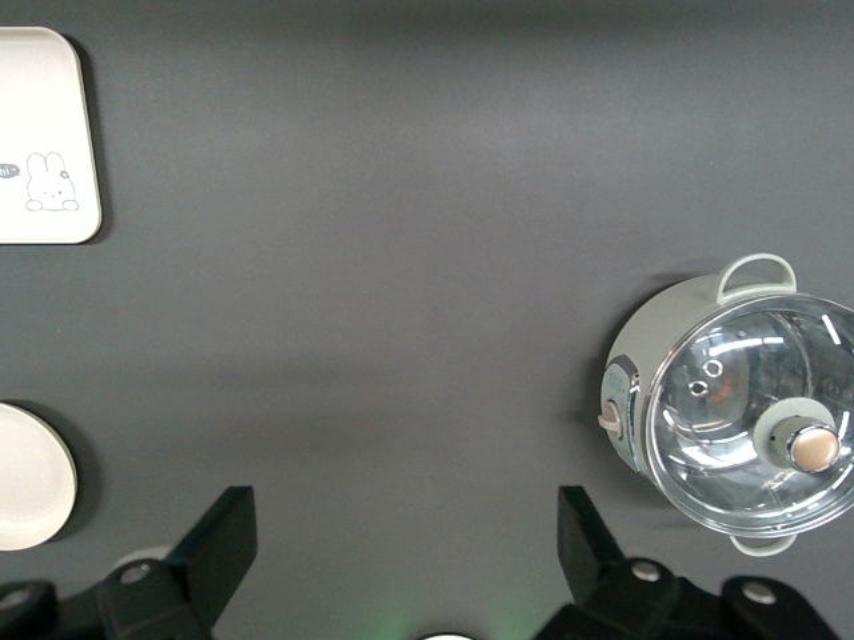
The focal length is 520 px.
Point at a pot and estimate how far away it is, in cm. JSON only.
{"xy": [727, 400], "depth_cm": 52.2}
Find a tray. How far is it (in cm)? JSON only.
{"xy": [47, 140], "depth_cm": 55.4}
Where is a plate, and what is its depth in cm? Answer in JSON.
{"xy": [30, 476], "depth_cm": 63.4}
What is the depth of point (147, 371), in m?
0.61
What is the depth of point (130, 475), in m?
0.64
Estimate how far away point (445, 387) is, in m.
0.61
